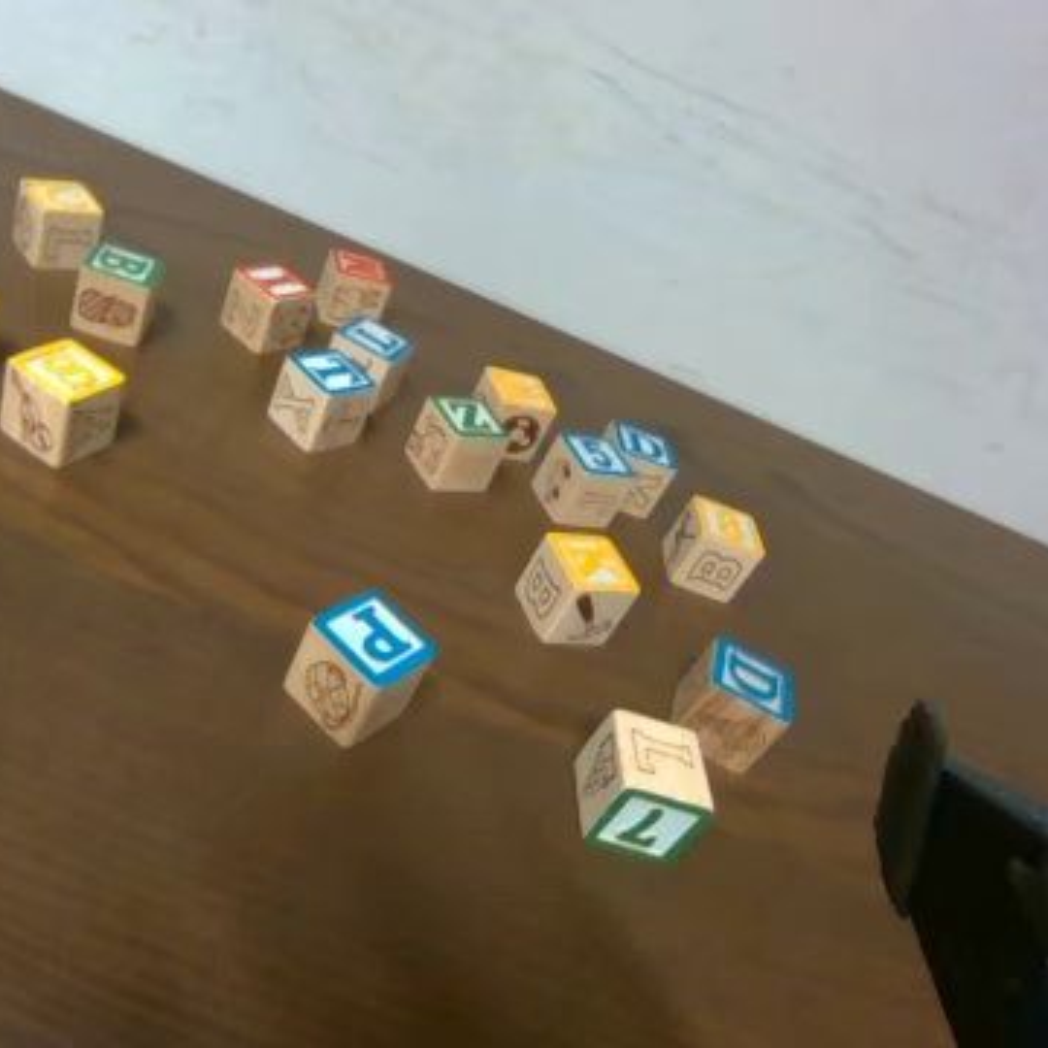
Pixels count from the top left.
Operator: In a mirror-image copy of the picture, is the cube @ column 641, row 781 farther left than the yellow block @ column 65, row 368?
Robot: yes
Operator: Sweeping a sheet leftward across the whole view, which ends up covered last: the cube @ column 641, row 781 or the yellow block @ column 65, row 368?
Robot: the yellow block
